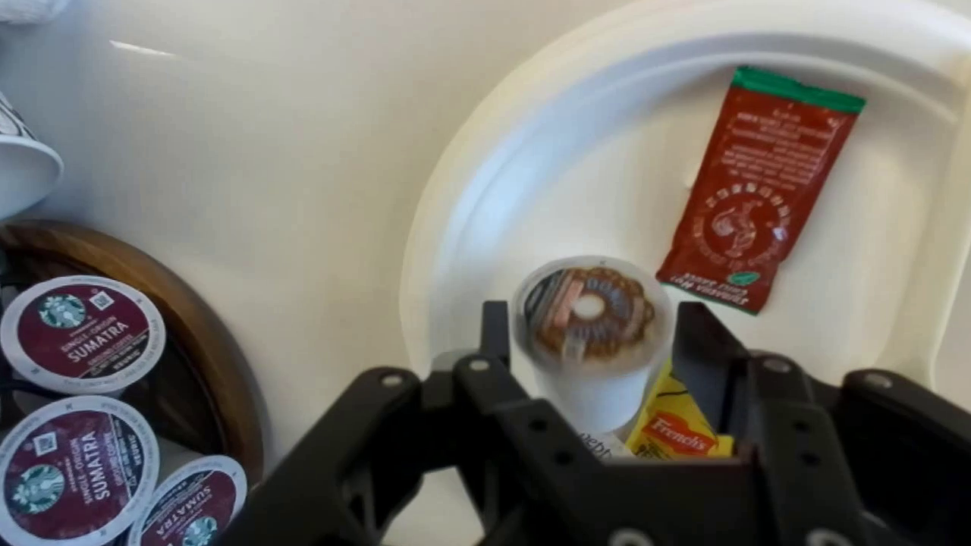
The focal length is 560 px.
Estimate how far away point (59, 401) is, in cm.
18.6
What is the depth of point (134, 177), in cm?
24.9
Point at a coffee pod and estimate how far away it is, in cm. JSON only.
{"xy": [595, 312], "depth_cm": 16.3}
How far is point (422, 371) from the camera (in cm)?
22.5
